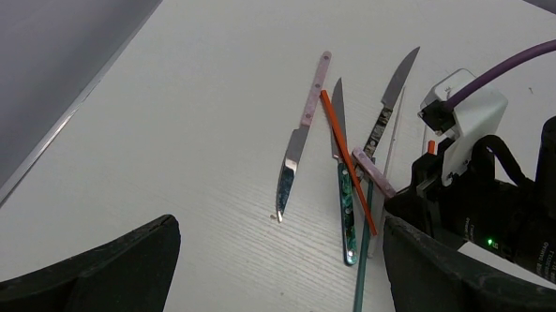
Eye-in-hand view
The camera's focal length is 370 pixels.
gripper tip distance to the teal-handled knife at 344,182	11 in
